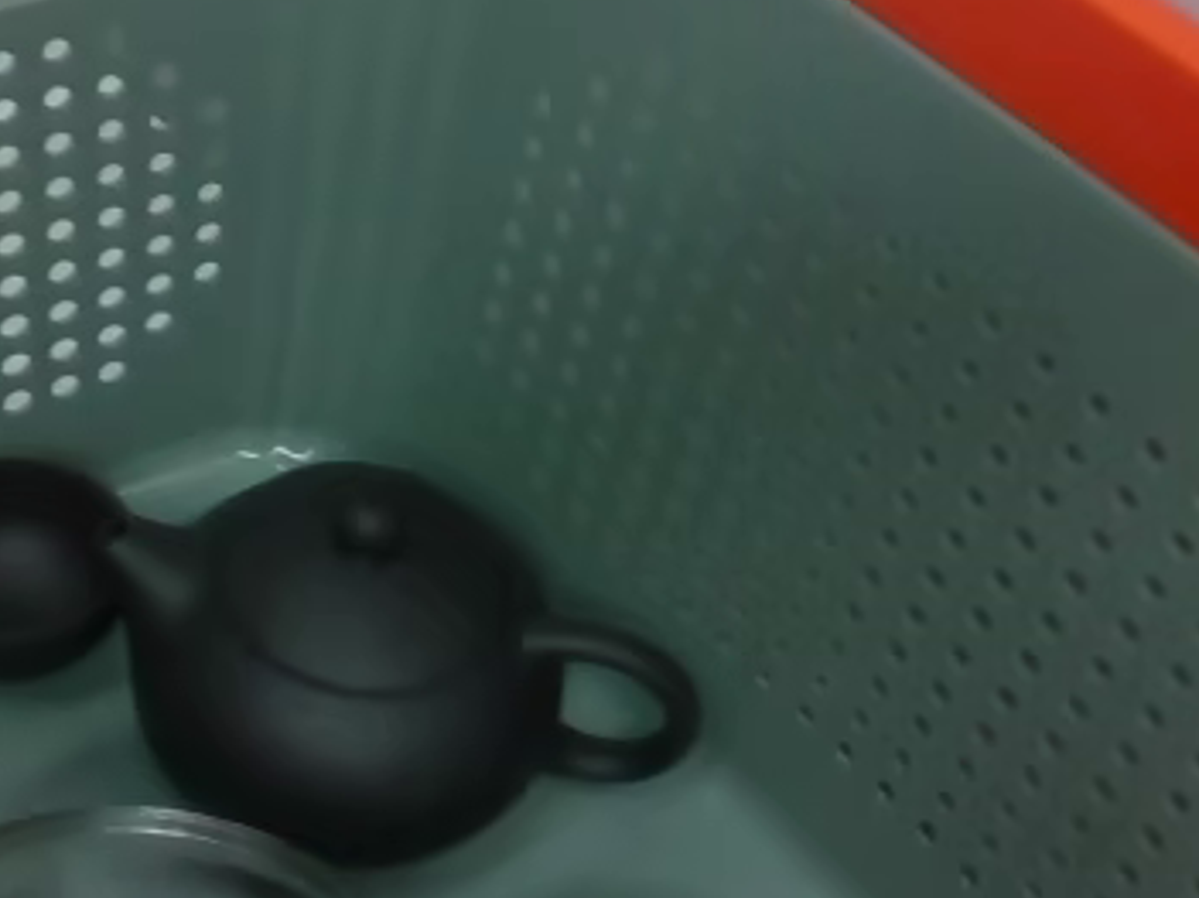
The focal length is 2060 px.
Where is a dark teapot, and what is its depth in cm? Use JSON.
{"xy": [350, 653], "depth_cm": 36.1}
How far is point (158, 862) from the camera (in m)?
0.319
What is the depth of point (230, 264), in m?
0.420
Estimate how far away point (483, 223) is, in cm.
39.6
